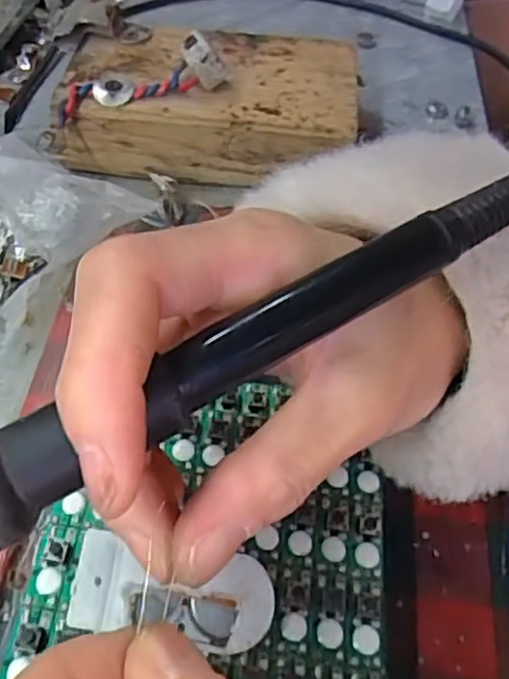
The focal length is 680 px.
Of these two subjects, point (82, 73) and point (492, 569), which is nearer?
point (492, 569)

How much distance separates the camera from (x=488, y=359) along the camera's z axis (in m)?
0.160

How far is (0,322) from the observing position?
0.269 metres

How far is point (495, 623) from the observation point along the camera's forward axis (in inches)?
8.59

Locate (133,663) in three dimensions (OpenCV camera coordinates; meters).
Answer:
(-0.021, 0.056, 0.122)

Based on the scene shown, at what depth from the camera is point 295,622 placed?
188 mm

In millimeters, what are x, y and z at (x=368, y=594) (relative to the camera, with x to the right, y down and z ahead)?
(31, 69, 193)

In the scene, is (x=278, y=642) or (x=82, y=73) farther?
(x=82, y=73)

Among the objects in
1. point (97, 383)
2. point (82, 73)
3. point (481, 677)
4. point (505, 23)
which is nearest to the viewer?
point (97, 383)

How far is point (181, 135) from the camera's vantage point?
0.308 m

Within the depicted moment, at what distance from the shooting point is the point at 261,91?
12.53 inches

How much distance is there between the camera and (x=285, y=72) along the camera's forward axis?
0.329m

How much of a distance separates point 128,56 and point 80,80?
3.3 centimetres

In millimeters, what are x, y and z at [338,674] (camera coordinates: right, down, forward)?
(21, 84, 182)

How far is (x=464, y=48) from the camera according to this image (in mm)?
426

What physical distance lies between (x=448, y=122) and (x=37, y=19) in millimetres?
258

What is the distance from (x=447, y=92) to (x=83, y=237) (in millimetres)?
249

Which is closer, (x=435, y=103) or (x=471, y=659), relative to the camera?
(x=471, y=659)

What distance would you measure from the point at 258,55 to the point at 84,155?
10.4 centimetres

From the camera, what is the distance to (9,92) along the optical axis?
35.8 cm

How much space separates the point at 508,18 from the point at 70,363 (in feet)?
5.772

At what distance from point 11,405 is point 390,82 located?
290 mm

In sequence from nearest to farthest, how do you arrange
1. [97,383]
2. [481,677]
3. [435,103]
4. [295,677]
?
[97,383] < [295,677] < [481,677] < [435,103]
